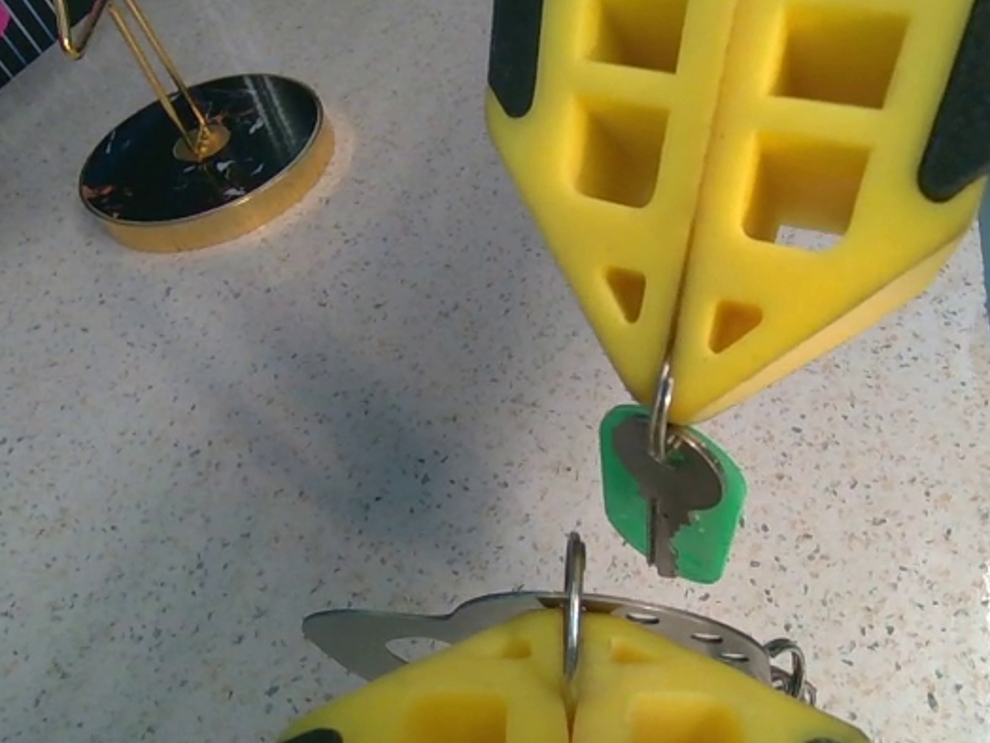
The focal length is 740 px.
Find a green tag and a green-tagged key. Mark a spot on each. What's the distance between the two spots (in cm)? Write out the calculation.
Green tag: at (703, 541), depth ~ 10.0 cm
Green-tagged key: at (673, 503), depth ~ 9.6 cm
Gap across the image ~ 0.8 cm
Depth gap = 10.0 - 9.6 = 0.4 cm
Total distance = sqrt(gap across the image**2 + depth gap**2) = sqrt(0.8**2 + 0.4**2) = 0.9 cm
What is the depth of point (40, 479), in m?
0.339
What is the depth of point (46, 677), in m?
0.280
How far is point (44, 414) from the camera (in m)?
0.363
